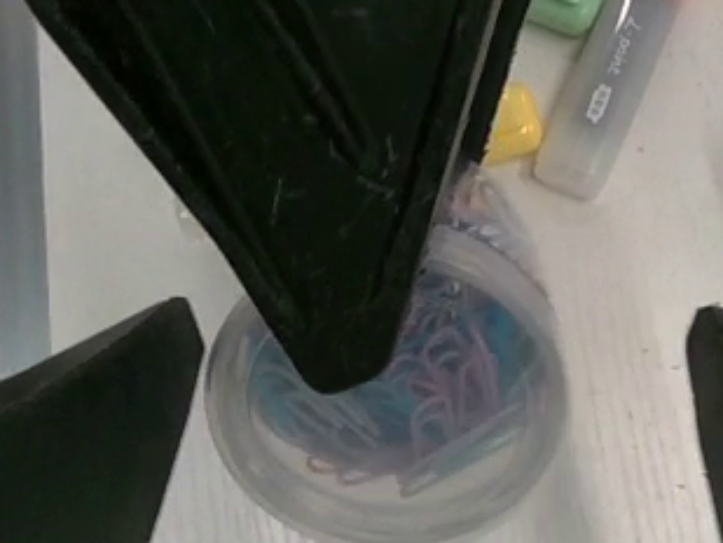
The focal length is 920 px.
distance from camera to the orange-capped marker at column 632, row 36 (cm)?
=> Approximately 28.2cm
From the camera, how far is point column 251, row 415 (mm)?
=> Approximately 160mm
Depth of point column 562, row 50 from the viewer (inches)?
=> Approximately 11.7in
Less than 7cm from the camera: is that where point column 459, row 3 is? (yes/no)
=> No
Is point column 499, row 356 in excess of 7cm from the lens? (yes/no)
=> Yes
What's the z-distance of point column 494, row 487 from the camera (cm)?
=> Approximately 16.0cm
